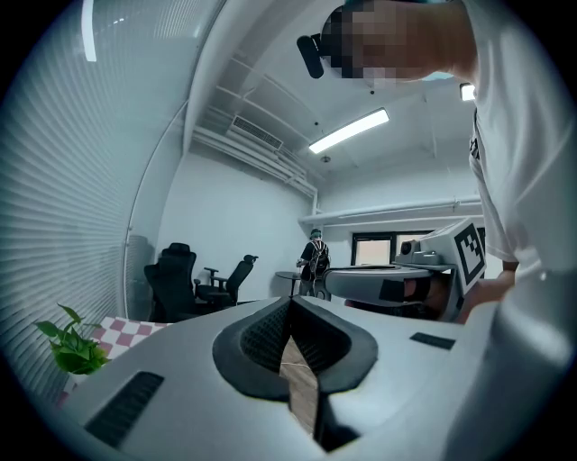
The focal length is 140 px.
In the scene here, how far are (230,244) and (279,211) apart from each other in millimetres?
1289

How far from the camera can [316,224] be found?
133.38 inches

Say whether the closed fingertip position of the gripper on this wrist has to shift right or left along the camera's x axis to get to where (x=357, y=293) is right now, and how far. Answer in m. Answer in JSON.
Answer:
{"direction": "right", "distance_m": 0.052}

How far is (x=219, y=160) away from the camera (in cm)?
219.1

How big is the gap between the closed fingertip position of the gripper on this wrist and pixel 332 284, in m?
0.034

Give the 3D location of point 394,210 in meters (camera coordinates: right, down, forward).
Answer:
(1.649, -0.300, 1.761)

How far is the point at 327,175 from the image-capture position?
3299mm

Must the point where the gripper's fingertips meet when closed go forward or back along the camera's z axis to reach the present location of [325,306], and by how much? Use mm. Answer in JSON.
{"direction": "back", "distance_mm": 23}

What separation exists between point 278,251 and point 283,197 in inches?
49.42

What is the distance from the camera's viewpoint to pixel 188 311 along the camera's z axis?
1.062 metres

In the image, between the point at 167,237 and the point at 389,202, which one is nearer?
the point at 167,237

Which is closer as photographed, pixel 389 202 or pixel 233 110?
pixel 233 110

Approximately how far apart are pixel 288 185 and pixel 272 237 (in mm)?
1349

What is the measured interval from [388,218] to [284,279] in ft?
8.207

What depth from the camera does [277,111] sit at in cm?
183.0

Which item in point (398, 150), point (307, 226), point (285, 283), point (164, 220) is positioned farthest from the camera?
point (307, 226)

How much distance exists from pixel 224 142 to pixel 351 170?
2.685 metres

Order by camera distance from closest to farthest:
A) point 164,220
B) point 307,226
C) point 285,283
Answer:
point 164,220 < point 285,283 < point 307,226

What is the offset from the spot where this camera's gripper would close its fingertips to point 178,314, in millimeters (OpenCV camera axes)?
(-819, 580, 632)

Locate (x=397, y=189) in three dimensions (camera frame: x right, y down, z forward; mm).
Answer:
(2004, -736, 2025)

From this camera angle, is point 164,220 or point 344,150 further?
point 344,150

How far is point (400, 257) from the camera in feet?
0.491

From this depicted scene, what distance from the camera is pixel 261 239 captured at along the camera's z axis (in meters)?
2.691

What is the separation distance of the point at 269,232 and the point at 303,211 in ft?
3.938

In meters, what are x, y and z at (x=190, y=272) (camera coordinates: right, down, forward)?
(-1.464, 0.650, 1.748)

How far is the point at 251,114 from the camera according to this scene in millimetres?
1885

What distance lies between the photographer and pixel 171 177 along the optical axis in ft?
4.766
